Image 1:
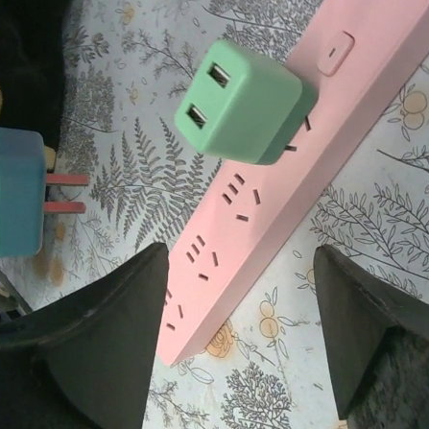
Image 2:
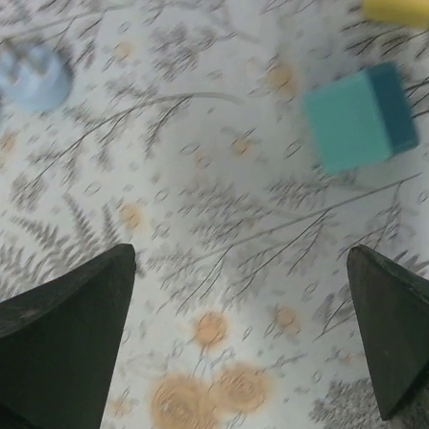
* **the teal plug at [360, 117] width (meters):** 0.044
